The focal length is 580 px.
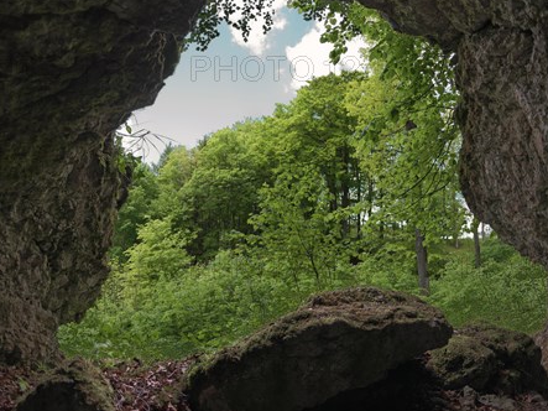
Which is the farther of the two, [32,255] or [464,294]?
[464,294]

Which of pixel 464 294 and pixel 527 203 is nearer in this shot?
pixel 527 203

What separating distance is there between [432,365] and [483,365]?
0.64m

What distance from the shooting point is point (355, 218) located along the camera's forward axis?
27.4m

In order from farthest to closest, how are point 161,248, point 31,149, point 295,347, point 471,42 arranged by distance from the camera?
point 161,248, point 471,42, point 31,149, point 295,347

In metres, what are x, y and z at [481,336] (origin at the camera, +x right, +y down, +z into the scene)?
(2.71, 1.70, 7.37)

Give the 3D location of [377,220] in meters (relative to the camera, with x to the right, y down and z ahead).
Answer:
(2.46, 0.37, 13.53)

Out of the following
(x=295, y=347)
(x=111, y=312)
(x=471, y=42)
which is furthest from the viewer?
(x=111, y=312)

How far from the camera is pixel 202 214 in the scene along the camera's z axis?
93.9 feet

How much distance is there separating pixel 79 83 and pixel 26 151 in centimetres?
98

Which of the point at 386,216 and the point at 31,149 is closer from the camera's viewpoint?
the point at 31,149

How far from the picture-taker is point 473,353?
678cm

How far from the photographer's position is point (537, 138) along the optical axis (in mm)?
7494

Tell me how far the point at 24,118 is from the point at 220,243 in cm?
2183

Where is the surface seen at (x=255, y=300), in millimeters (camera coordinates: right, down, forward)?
(-380, 1972, 12087)

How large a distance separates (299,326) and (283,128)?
754 inches

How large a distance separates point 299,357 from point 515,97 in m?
4.82

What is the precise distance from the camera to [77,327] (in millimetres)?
11141

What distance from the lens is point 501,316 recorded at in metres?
13.0

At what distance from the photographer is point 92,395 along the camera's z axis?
4.39m

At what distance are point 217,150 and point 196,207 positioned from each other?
12.5 ft

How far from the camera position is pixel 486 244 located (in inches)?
988

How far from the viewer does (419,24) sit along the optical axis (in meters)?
8.11
